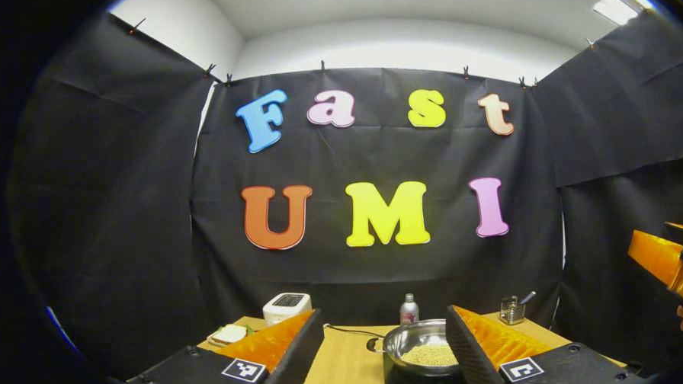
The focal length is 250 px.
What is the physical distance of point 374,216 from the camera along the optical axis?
3.260 feet

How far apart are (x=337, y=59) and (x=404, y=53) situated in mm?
432

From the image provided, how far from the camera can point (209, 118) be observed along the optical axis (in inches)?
44.70

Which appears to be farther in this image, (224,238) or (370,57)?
(370,57)

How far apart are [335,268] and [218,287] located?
0.55 meters

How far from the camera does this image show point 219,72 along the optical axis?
1285mm

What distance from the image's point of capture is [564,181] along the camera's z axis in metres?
0.82

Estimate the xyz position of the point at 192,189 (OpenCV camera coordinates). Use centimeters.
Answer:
(-73.6, -2.8, 103.4)

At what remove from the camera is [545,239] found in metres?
0.82

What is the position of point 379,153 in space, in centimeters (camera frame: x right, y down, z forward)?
(16.3, -19.5, 106.0)

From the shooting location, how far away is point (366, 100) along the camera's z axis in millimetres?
1135

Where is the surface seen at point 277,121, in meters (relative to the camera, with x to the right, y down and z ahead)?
(-0.328, -0.391, 1.132)

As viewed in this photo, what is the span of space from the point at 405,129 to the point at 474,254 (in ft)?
2.35

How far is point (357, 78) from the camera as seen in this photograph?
3.852ft

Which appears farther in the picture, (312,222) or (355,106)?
(355,106)

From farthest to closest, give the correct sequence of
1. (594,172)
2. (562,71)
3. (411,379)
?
(562,71) → (594,172) → (411,379)

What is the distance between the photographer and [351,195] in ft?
3.35

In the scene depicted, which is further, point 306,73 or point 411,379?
point 306,73

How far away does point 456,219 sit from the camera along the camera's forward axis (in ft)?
3.10

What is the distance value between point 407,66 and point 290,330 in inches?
61.45

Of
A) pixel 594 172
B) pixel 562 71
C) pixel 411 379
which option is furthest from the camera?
pixel 562 71

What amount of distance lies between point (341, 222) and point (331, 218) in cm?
4.5

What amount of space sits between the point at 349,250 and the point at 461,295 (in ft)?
1.72
